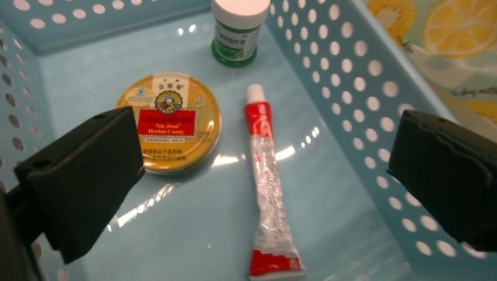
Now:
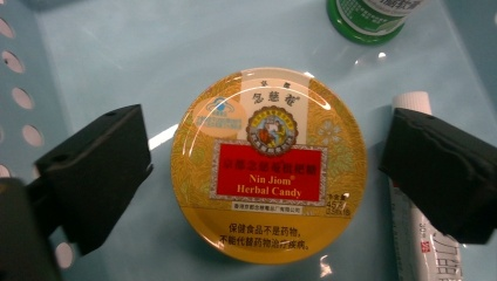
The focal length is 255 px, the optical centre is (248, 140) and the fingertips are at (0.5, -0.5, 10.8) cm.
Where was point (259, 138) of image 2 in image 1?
[162, 106]
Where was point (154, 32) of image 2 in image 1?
[110, 65]
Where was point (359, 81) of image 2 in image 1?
[231, 85]
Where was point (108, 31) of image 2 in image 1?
[82, 65]
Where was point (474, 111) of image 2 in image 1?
[300, 99]
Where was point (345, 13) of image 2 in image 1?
[218, 50]
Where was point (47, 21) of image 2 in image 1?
[45, 60]
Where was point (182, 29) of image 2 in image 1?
[127, 63]
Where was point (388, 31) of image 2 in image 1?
[242, 58]
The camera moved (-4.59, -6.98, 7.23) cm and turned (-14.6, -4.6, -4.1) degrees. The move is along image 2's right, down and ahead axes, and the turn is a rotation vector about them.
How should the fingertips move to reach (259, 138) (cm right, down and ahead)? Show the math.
In image 1: (162, 106)
Lens distortion: small
Without the rotation = (162, 106) rotated by (14.6, 4.6, 4.1) degrees = (184, 32)
Disparity in y = 32 - 138 = -106 px
Pixels from centre = 32 - 140 = -108 px
Depth = (focal length × move down - pixels from centre × move ahead) / disparity = (255 × (-6.98) - (-108) × 7.23) / (-106) = (-1779.9 - (-780.84)) / (-106) = -999.06 / (-106) = 9.4 cm
Right of the camera = (x - centre x) × depth / focal length = (259 - 248) × 9.4 / 255 = 0.4 cm
Down from the camera = (y - centre y) × depth / focal length = (138 - 140) × 9.4 / 255 = -0.1 cm
Offset = (right, down, depth) - fingertips = (0.4, -0.1, 9.4) - (0.5, -0.5, 10.8) = (-0.1, 0.4, -1.4) cm
Is that point where the fingertips would close? yes
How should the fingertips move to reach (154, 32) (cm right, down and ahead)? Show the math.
In image 1: (110, 65)
Lens distortion: small
Without the rotation = (110, 65) rotated by (14.6, 4.6, 4.1) degrees = (129, -18)
Disparity in y = -18 - 32 = -50 px
Pixels from centre = -18 - 140 = -158 px
Depth = (focal length × move down - pixels from centre × move ahead) / disparity = (255 × (-6.98) - (-158) × 7.23) / (-50) = (-1779.9 - (-1142.34)) / (-50) = -637.56 / (-50) = 12.8 cm
Right of the camera = (x - centre x) × depth / focal length = (154 - 248) × 12.8 / 255 = -4.7 cm
Down from the camera = (y - centre y) × depth / focal length = (32 - 140) × 12.8 / 255 = -5.4 cm
Offset = (right, down, depth) - fingertips = (-4.7, -5.4, 12.8) - (0.5, -0.5, 10.8) = (-5.2, -4.9, 2.0) cm
Is that point where the fingertips would close? no
